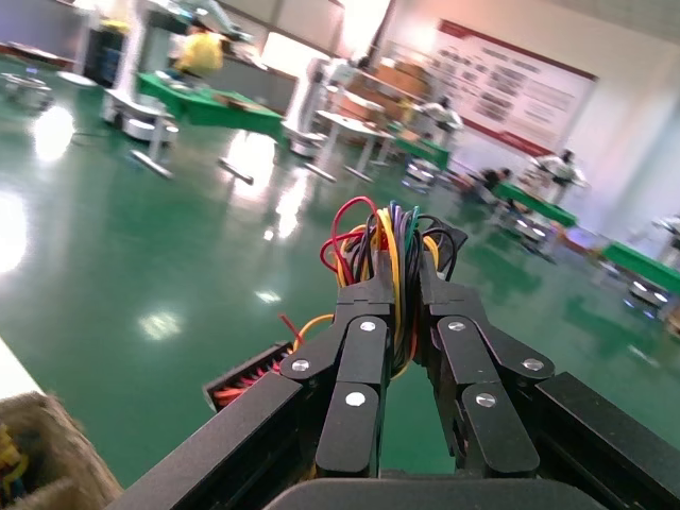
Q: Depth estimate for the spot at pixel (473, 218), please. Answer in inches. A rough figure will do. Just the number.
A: 236
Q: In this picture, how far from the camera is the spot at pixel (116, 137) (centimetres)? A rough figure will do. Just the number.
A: 409
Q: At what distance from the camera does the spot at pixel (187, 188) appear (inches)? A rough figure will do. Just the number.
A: 142
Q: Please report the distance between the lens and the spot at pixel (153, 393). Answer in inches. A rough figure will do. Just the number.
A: 68
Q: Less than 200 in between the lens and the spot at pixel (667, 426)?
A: Yes.
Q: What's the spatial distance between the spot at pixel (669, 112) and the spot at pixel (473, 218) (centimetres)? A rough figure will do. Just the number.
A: 270
